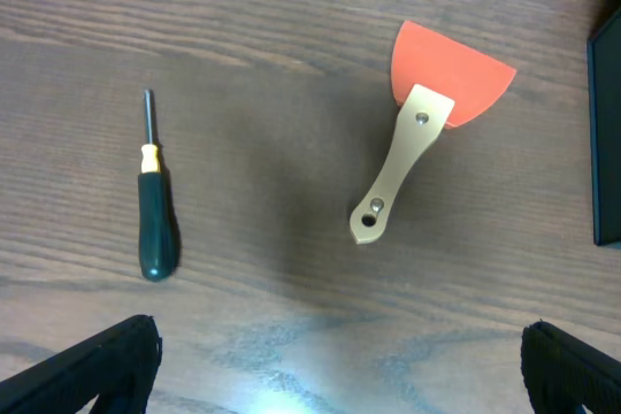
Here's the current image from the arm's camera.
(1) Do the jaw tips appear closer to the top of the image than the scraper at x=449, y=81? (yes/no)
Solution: No
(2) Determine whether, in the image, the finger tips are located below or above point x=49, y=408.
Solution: Above
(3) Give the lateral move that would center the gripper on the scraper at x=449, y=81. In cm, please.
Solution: right by 8
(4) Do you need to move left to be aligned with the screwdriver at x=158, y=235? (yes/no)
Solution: Yes
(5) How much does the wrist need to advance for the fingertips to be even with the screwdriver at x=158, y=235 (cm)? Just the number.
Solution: 15
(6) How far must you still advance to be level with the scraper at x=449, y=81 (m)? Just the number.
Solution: 0.23
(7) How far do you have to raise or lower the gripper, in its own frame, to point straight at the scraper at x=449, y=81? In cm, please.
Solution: up by 3
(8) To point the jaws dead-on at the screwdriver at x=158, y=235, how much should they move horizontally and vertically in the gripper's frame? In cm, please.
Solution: left by 12, then down by 6
